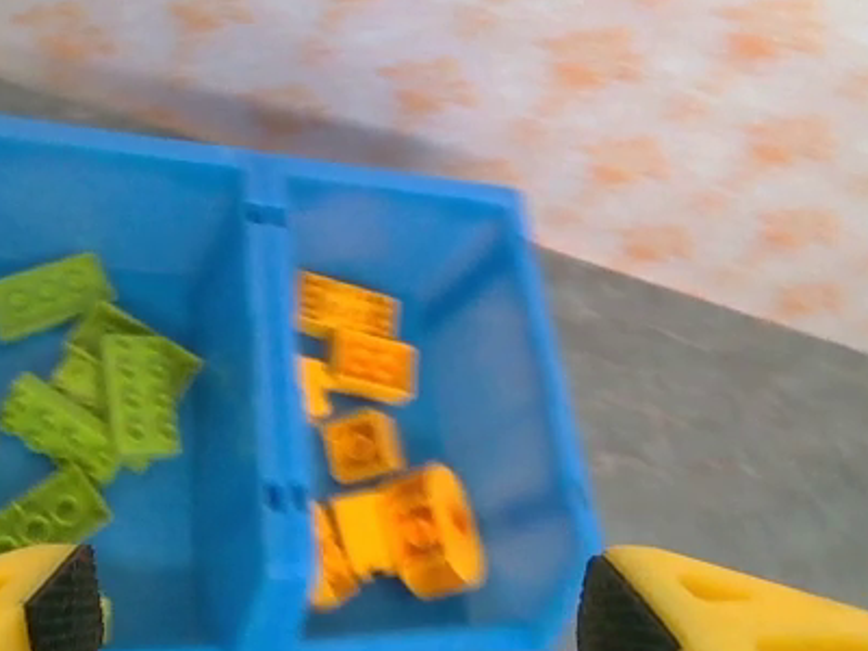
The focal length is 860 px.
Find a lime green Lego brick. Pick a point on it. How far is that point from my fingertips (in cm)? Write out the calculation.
Where the fingertips would meet: at (340, 584), depth ≈ 9.4 cm
Lime green Lego brick: at (29, 300), depth ≈ 44.8 cm
Forward = object depth - fingertip depth = 44.8 - 9.4 = 35.4 cm
Right of the fingertips ≈ -15.9 cm
Down from the fingertips ≈ -1.8 cm
Distance = √(forward² + right² + down²) = √(35.4² + (-15.9)² + (-1.8)²) = 38.8 cm
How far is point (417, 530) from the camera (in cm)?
44.7
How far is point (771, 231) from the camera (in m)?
0.592
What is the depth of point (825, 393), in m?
0.664
